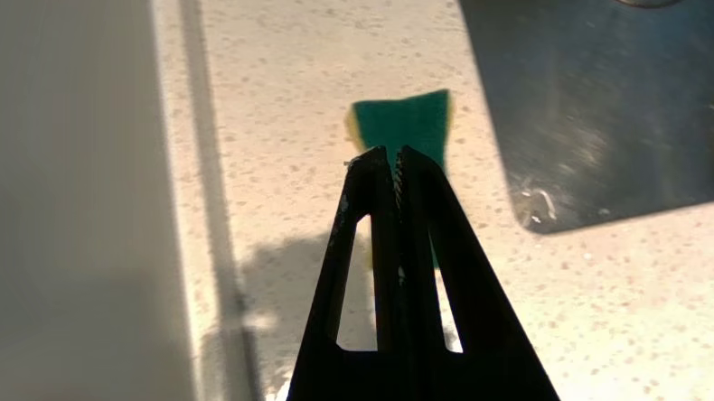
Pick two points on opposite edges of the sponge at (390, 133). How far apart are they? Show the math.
Actual span ≈ 5.4 cm
Opposite edges: (350, 137), (448, 128)
Span in the image = sqrt((448 - 350)^2 + (137 - 128)^2) = 98 px
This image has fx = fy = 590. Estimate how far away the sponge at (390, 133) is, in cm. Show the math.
Distance = focal length * actual span / span in the image = 590 * 5.4 / 98 = 32.5 cm
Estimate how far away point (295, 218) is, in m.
0.326
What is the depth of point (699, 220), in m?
0.307
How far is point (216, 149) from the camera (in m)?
0.333
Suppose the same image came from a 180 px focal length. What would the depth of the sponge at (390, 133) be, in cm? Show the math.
Distance = focal length * actual span / span in the image = 180 * 5.4 / 98 = 9.9 cm
